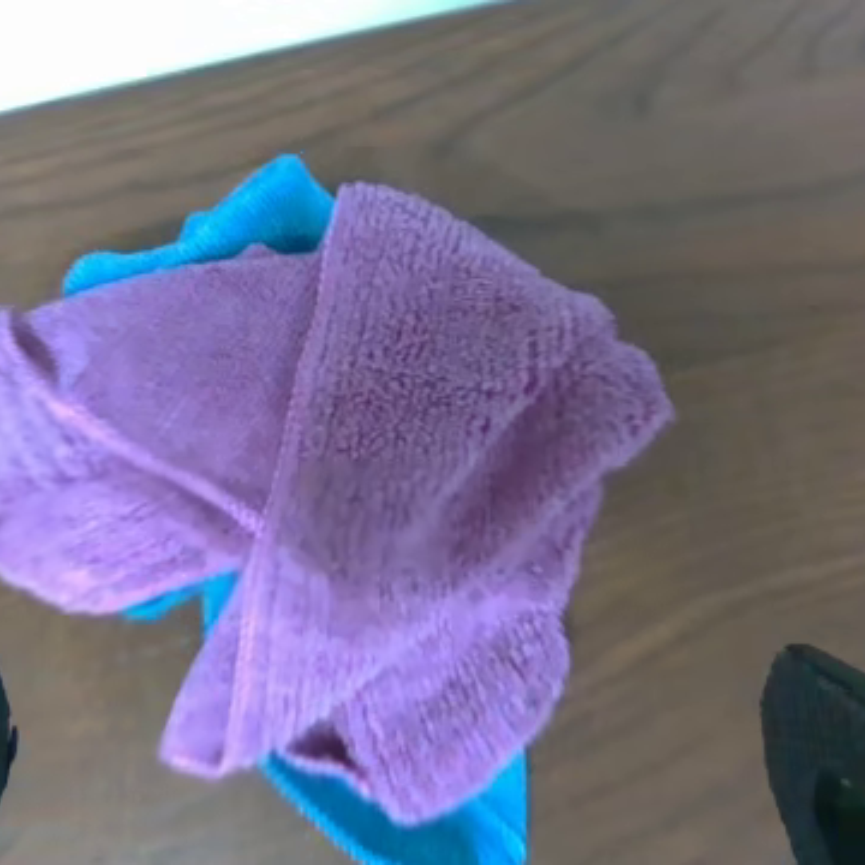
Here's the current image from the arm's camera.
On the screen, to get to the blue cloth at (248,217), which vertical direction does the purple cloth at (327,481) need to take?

up

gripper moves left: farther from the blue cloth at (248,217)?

no

